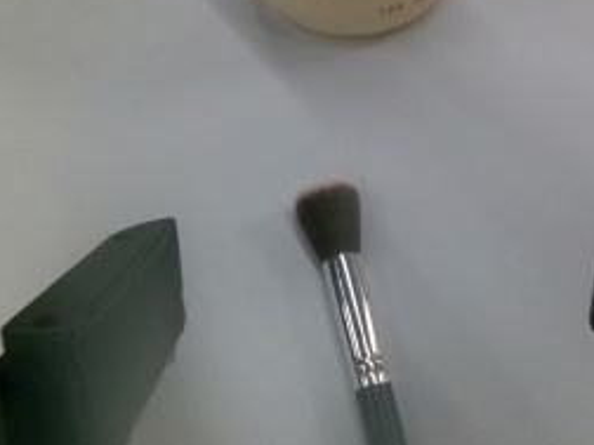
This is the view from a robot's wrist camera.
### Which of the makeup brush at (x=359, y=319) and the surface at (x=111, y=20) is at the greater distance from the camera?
surface at (x=111, y=20)

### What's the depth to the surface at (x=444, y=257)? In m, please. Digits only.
0.189

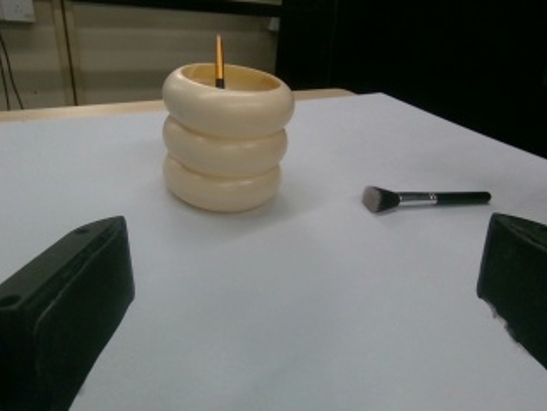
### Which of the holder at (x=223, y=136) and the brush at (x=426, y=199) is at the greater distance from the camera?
brush

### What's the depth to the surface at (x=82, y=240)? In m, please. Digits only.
0.072

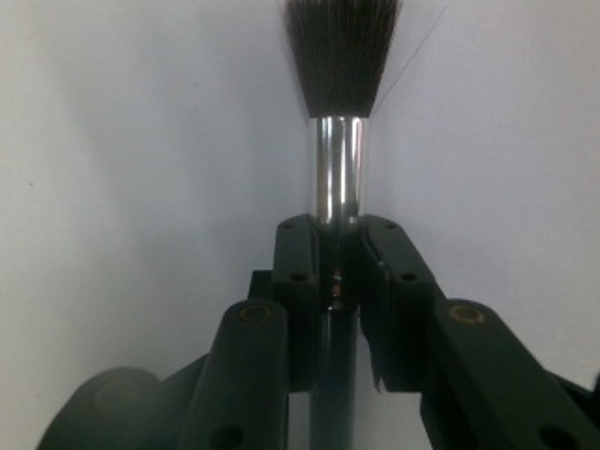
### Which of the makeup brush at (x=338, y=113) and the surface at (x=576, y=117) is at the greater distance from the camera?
surface at (x=576, y=117)

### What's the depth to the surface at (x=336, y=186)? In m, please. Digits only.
0.083

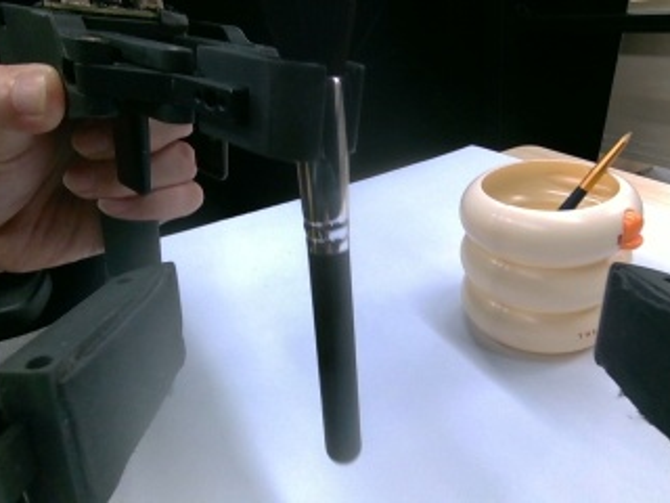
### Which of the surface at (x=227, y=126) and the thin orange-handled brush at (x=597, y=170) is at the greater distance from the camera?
thin orange-handled brush at (x=597, y=170)

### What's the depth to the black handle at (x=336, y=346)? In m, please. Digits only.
0.134

